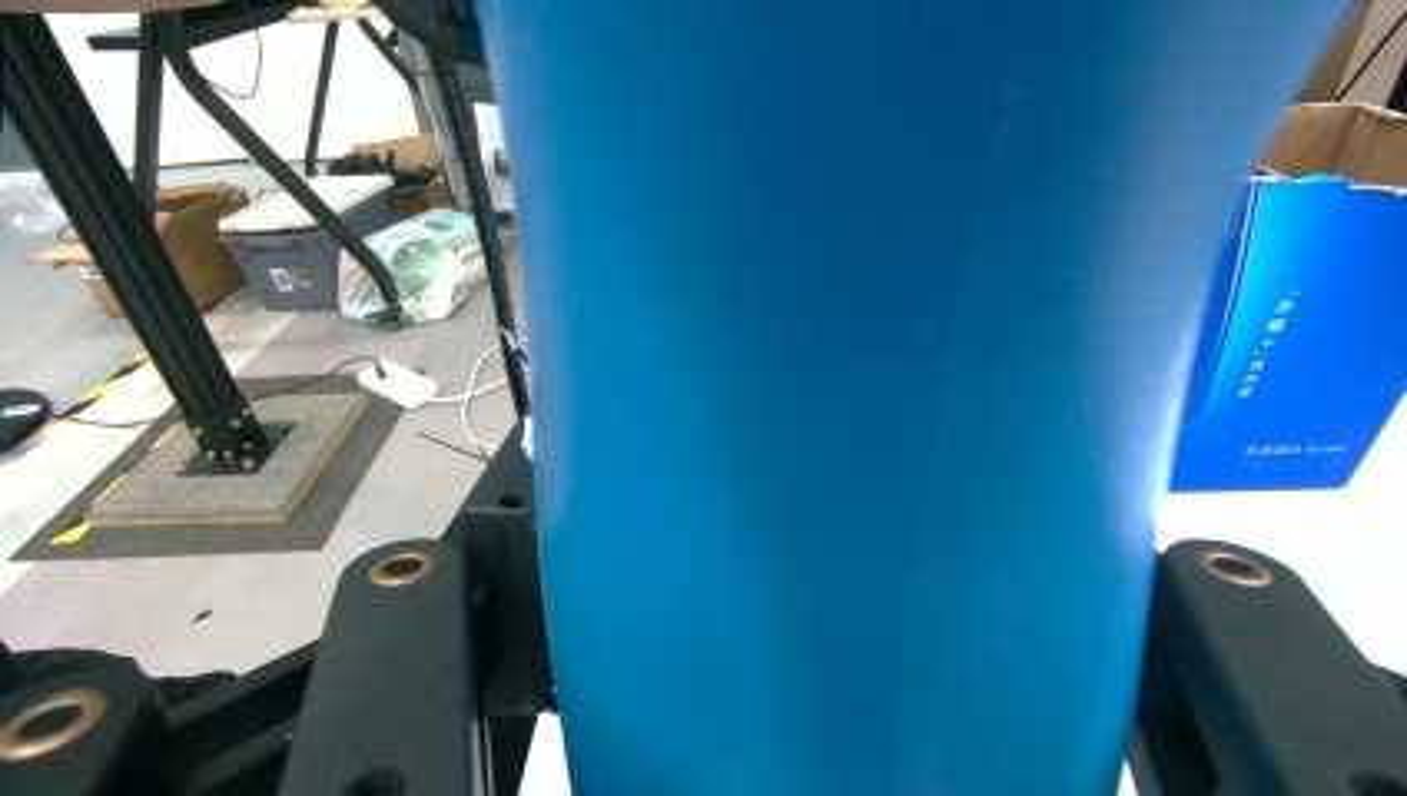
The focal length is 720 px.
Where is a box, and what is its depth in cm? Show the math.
Position in the image: (1295, 386)
Opposite edges: (1279, 487), (1346, 108)
Size in pixels = sqrt((1346 - 1279)**2 + (487 - 108)**2) = 385 px
Real size ~ 18.6 cm
Depth = focal length * real size / size in pixels = 720 * 18.6 / 385 = 34.8 cm
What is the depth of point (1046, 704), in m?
0.060
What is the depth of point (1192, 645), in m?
0.065
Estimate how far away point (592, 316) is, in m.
0.051
